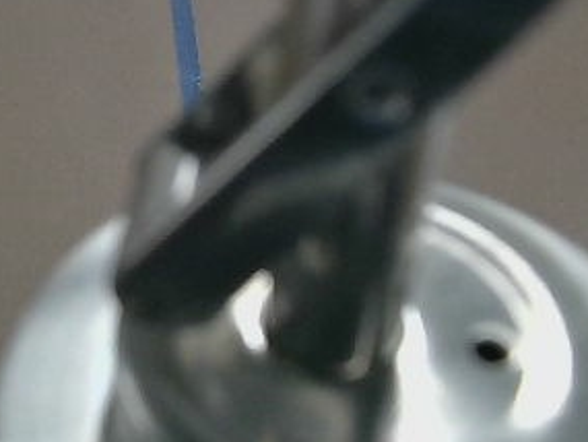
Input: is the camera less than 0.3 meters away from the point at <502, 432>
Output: yes
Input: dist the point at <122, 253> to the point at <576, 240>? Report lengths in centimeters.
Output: about 27.5 centimeters
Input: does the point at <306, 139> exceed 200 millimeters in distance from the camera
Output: no
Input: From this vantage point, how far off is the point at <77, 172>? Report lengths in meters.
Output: about 0.365 meters
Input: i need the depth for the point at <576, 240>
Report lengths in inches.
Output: about 14.7 inches
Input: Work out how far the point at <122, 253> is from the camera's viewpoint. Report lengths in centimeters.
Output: about 12.9 centimeters
